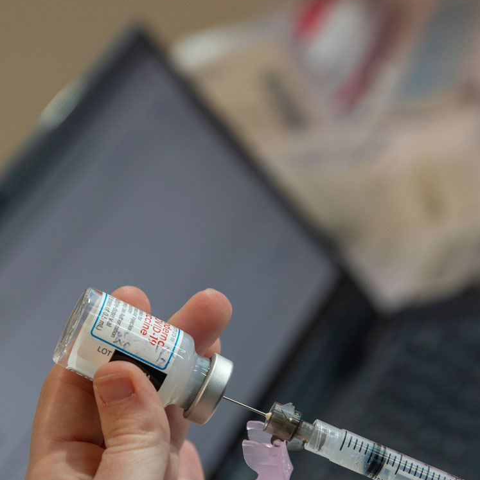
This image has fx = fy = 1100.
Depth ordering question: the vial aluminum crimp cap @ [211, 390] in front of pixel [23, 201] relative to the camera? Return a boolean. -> true
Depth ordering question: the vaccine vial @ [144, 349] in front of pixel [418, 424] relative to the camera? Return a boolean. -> true
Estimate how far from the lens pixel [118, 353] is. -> Depth: 30.0 cm.
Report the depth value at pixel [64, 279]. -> Close to 43.2 cm.
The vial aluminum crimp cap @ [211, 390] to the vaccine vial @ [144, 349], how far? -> About 2.4 cm.
